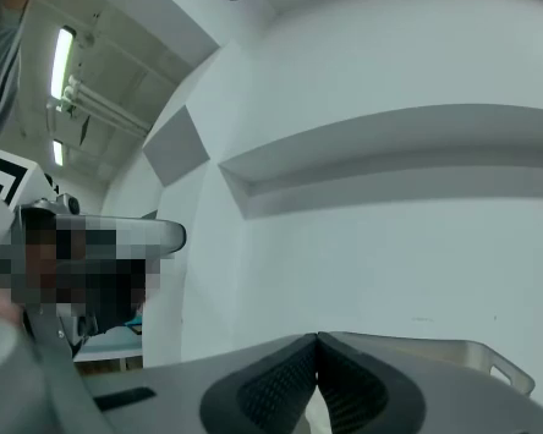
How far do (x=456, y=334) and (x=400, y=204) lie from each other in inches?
13.21

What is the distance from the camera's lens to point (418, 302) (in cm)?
29.0

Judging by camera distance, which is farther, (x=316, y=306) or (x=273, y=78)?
(x=273, y=78)

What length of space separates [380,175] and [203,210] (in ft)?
1.725

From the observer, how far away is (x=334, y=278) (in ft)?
1.418

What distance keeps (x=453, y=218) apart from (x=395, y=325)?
28.9 centimetres

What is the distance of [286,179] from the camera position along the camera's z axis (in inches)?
25.21

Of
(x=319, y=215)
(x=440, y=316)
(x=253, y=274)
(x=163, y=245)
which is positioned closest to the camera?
(x=163, y=245)

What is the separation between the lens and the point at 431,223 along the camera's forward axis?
0.327 meters

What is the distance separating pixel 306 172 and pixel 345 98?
256 millimetres

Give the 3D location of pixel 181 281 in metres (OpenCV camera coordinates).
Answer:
(-0.268, 0.179, 0.515)

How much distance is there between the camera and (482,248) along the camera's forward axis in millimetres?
234

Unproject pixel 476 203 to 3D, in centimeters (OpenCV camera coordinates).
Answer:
(46.1, -5.4, 26.8)

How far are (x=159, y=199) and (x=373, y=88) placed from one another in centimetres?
112.4

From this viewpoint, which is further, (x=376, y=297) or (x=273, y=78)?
(x=273, y=78)

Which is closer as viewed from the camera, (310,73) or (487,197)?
(487,197)

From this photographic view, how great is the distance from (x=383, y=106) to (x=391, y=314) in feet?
1.537

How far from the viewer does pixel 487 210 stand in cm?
24.7

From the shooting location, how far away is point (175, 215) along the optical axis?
2.196 feet

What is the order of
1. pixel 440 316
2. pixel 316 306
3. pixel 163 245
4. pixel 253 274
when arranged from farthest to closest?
1. pixel 253 274
2. pixel 316 306
3. pixel 440 316
4. pixel 163 245

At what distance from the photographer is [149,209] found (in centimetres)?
112.3

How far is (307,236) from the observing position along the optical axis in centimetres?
52.0

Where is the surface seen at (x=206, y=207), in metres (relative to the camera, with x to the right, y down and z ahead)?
(-0.205, -0.033, 0.591)
